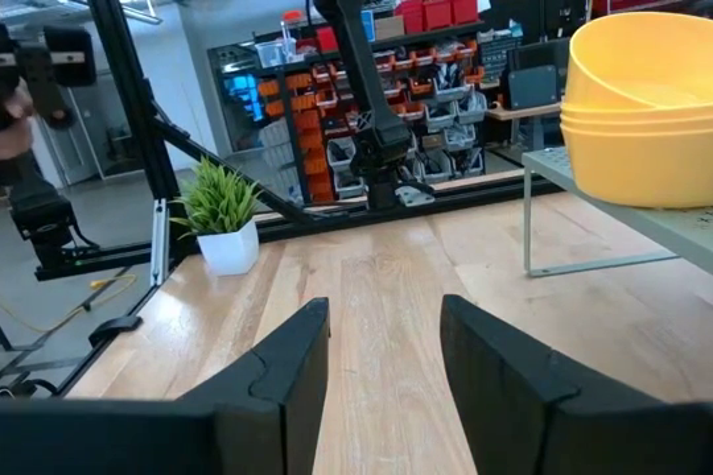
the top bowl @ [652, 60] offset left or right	Right by 0.194 m.
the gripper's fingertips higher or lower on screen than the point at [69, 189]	Lower.
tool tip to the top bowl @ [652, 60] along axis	0.206 m.
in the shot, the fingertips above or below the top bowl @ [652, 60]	Below.
